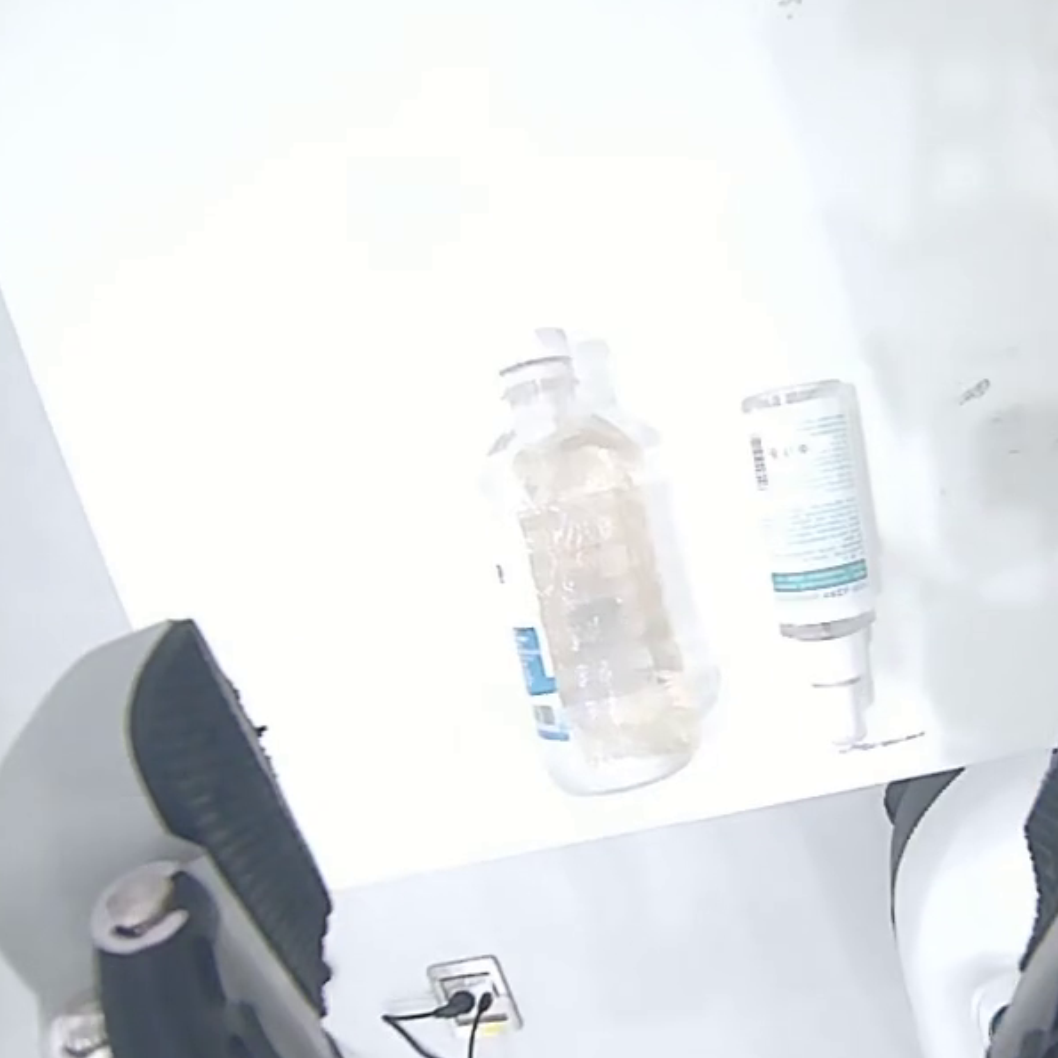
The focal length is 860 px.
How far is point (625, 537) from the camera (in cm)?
33.2
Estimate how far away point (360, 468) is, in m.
0.39
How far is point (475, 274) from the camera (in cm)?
36.1
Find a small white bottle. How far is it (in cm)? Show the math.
Pixel: (809, 480)
Edges: (796, 387), (852, 744)
Apparent size = sqrt((852 - 796)**2 + (744 - 387)**2) = 361 px
Real size ~ 14.3 cm
Depth = focal length * real size / apparent size = 860 * 14.3 / 361 = 34.1 cm
